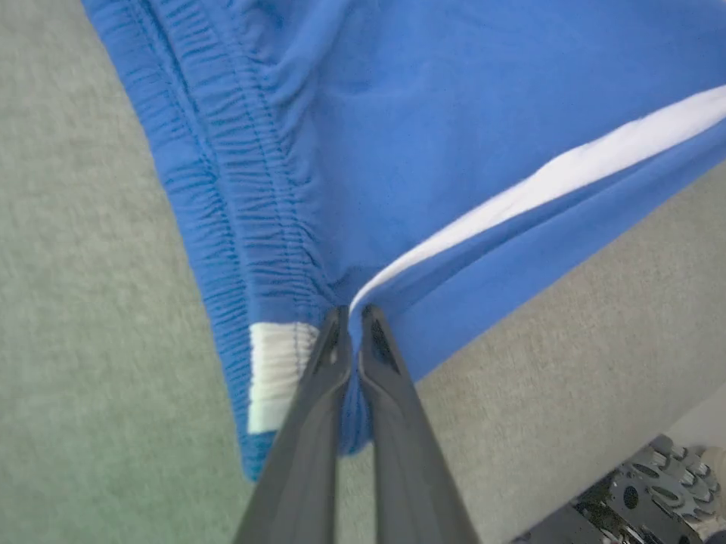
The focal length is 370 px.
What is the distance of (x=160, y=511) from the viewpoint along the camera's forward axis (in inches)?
3.84

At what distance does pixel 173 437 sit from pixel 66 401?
0.087 ft

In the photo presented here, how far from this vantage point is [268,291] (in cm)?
9.9

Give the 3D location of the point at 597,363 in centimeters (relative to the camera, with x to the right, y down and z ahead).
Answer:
(9.9, 3.9, 15.8)

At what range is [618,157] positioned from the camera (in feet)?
0.486

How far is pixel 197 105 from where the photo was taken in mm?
99

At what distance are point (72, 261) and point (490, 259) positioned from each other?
123 mm

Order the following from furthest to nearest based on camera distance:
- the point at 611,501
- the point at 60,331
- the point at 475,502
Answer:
1. the point at 611,501
2. the point at 475,502
3. the point at 60,331

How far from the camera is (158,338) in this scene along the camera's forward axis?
0.098 m

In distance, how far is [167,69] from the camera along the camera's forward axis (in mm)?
98

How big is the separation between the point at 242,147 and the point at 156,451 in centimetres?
8.3

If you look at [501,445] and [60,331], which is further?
[501,445]

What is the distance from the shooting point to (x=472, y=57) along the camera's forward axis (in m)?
0.141

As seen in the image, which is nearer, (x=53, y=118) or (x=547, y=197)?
(x=53, y=118)

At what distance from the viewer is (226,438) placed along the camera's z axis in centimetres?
10.4

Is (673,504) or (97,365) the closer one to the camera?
(97,365)

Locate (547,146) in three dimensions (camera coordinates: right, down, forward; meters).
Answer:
(0.073, -0.050, 0.147)

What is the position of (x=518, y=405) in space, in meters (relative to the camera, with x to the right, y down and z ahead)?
(0.058, 0.050, 0.140)

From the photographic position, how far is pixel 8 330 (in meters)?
0.087

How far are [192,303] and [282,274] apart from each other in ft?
0.083

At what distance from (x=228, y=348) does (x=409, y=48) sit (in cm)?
11.6

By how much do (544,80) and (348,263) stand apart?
118mm

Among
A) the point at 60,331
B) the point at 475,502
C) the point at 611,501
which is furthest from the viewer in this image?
the point at 611,501
